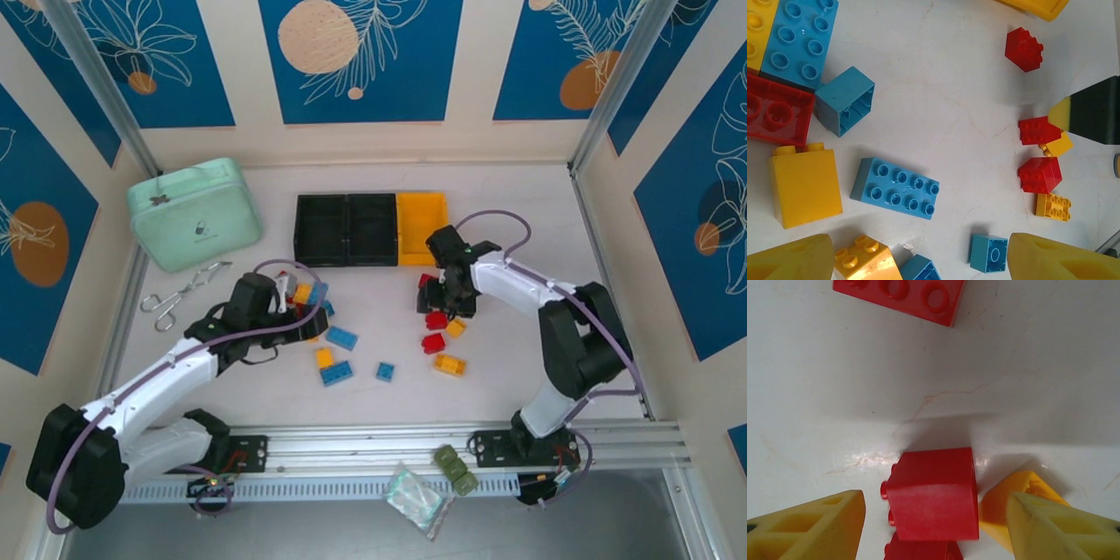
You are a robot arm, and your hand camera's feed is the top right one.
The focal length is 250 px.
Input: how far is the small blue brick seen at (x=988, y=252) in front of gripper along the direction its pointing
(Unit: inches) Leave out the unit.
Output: 4.2
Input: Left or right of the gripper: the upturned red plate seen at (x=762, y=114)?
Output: left
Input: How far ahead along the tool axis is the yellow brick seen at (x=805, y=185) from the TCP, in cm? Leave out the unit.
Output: 4.4
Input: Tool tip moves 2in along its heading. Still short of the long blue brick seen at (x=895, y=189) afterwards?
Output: Yes
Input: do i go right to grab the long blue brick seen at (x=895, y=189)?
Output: No
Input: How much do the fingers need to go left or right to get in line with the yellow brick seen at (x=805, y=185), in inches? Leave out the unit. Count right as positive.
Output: -2.4
